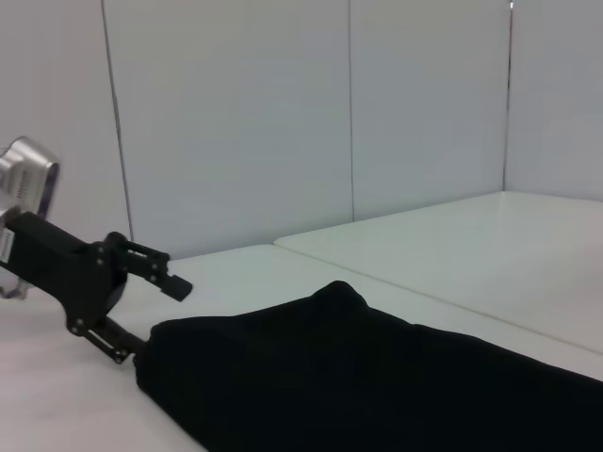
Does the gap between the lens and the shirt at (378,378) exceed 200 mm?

yes

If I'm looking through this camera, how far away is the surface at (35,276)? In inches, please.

18.4 in

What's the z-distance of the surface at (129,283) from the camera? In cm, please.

71.0 cm

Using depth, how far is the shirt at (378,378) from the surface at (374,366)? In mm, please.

20 mm

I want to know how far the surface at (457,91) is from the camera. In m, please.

1.094 m

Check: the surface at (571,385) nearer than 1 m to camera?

yes

